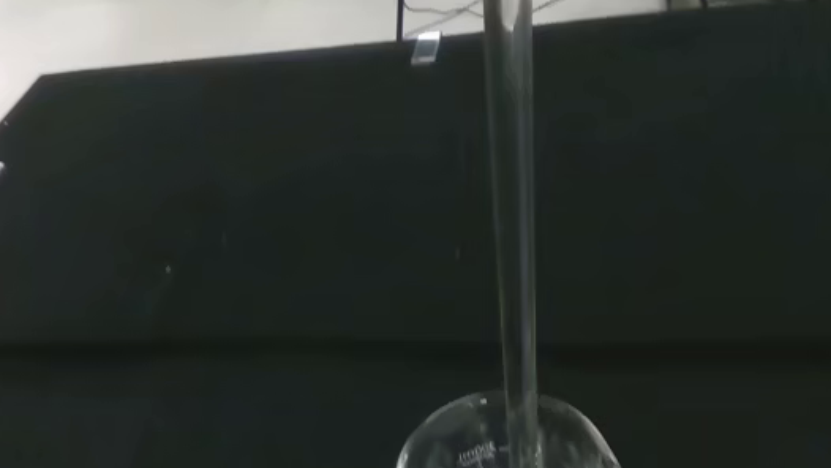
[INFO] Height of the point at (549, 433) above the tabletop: 8.2 centimeters
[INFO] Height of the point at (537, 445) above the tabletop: 7.5 centimeters
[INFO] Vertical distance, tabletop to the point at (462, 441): 8.2 centimeters
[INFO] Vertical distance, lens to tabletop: 33.7 centimeters
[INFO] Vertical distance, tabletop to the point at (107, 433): 0.0 centimeters
